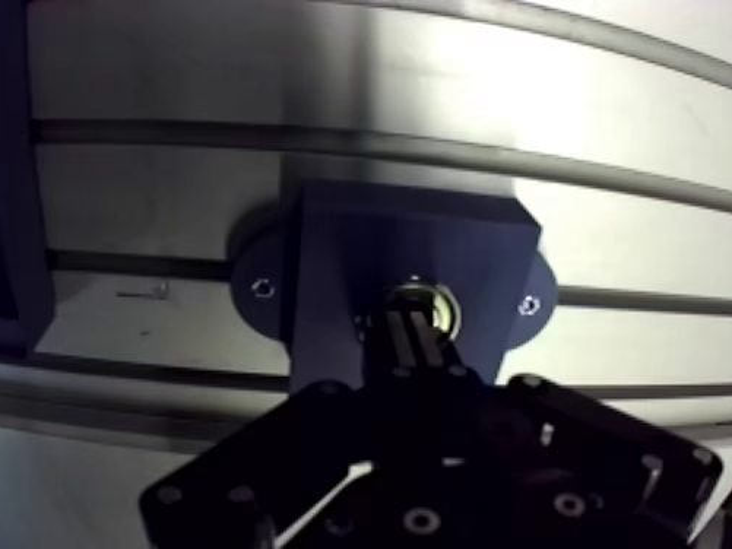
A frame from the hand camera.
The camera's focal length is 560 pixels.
From this vantage point, how far off is the housing near [418, 241] (inches)? No need to be exact. Leave out the unit. -> 7
So how far is the bearing near [447, 310] from the housing near [418, 241] (inches)? No need to be exact. Leave out the unit. -> 1
Estimate depth: point [37, 152]. [inches] No need to be exact. Leave out the unit. -> 7
Let me know the depth of the bearing near [447, 310]. [inches] No need to be exact. Leave out the unit. -> 7
How far from the camera would you say point [450, 282] is (inches)? No need to be exact. Leave out the unit. -> 7
From where this photo was taken, how far away is point [412, 38] (inches)? No need to be exact. Leave out the unit. -> 6
Distance of point [719, 107] from the lens (inches)? No need to be exact. Leave out the unit. -> 7
I'd like the distance from the camera to point [463, 148]. [inches] No need to be exact. Leave out the unit. -> 7
